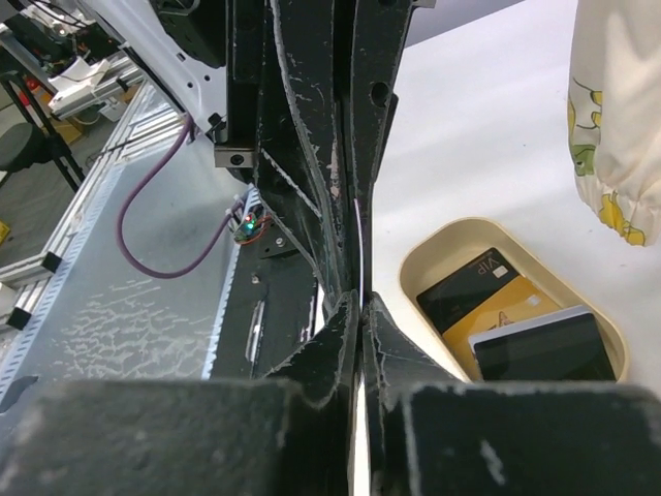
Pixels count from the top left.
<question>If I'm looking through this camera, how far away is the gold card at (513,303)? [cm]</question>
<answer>Approximately 35.7 centimetres</answer>
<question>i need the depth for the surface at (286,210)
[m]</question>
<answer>Approximately 0.198 metres</answer>
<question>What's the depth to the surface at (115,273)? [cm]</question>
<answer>Approximately 68.9 centimetres</answer>
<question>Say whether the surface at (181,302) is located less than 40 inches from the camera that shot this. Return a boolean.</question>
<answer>True</answer>
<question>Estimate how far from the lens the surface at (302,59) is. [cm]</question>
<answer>Approximately 15.4 centimetres</answer>
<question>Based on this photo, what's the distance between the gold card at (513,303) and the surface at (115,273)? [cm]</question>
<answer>Approximately 57.6 centimetres</answer>
